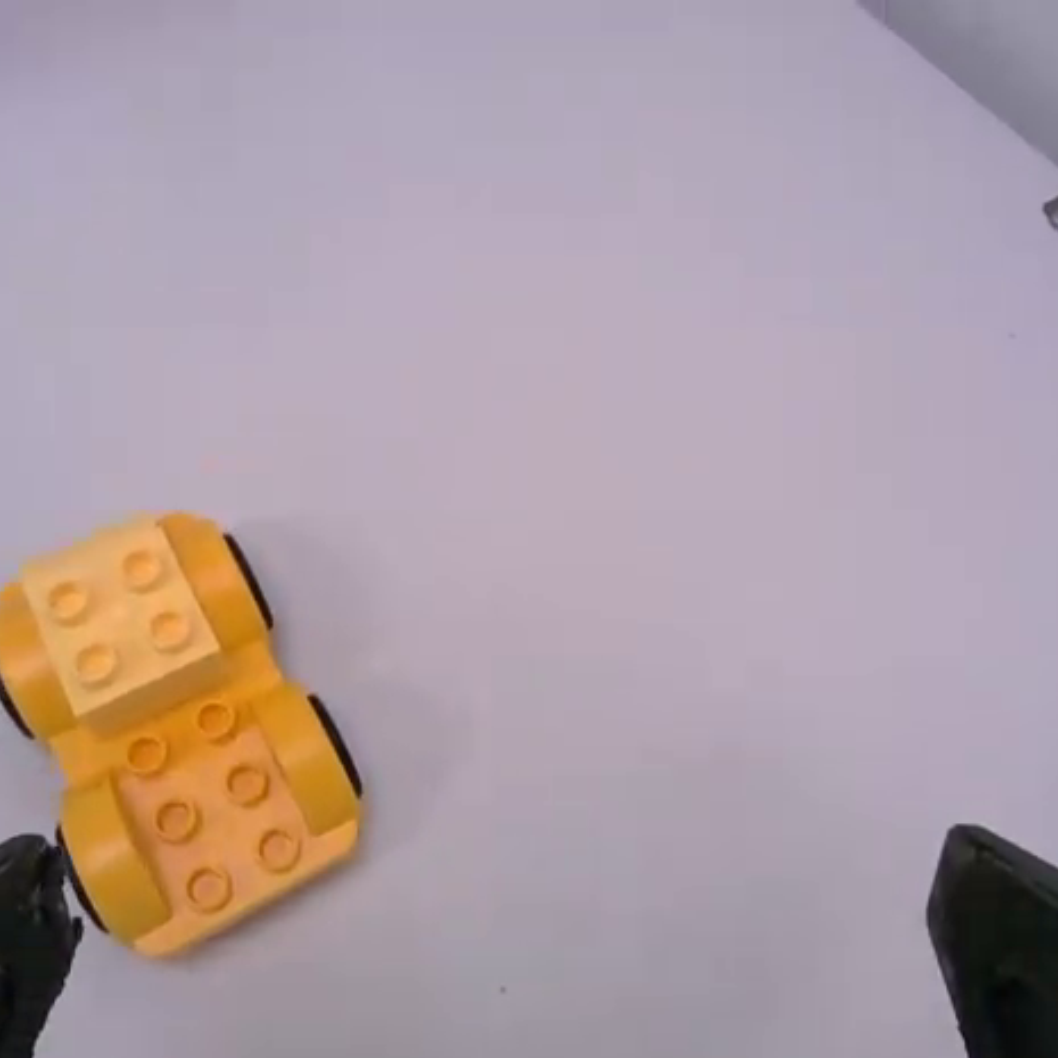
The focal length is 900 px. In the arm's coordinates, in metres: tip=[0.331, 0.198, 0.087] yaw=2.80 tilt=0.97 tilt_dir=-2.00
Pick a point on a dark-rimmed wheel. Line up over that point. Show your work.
Dark-rimmed wheel: pixel (333, 729)
Spot straight below the gripper: (438, 973)
Gap right in the image ≈ -0.027 m
Gap up in the image ≈ 0.048 m
Image right, in the arm's axes = (cos(yaw), sin(yaw)) = (cos(2.80), sin(2.80)) = (-0.942, 0.335)
Image up, in the arm's axes = (-sin(yaw), cos(yaw)) = (-0.335, -0.942)
Move = gap right × image right + gap up × image up = -0.027 × (-0.942, 0.335) + 0.048 × (-0.335, -0.942) = (0.009, -0.054) m
Goal = tip + move = (0.331, 0.198) + (0.009, -0.054) = (0.340, 0.144) m
Distance to move = √(0.009² + (-0.054)²) = 0.055 m
Already lined up (within 0.02 m)? 0.055 ≥ 0.02, so no
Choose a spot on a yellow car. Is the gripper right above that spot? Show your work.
Yellow car: pixel (210, 797)
Spot straight below the gripper: (438, 973)
Gap right in the image ≈ -0.051 m
Gap up in the image ≈ 0.033 m
Image right, in the arm's axes = (cos(yaw), sin(yaw)) = (cos(2.80), sin(2.80)) = (-0.942, 0.335)
Image up, in the arm's axes = (-sin(yaw), cos(yaw)) = (-0.335, -0.942)
Move = gap right × image right + gap up × image up = -0.051 × (-0.942, 0.335) + 0.033 × (-0.335, -0.942) = (0.037, -0.048) m
Goal = tip + move = (0.331, 0.198) + (0.037, -0.048) = (0.368, 0.150) m
Distance to move = √(0.037² + (-0.048)²) = 0.061 m
Lined up (within 0.02 m)? 0.061 ≥ 0.02, so no
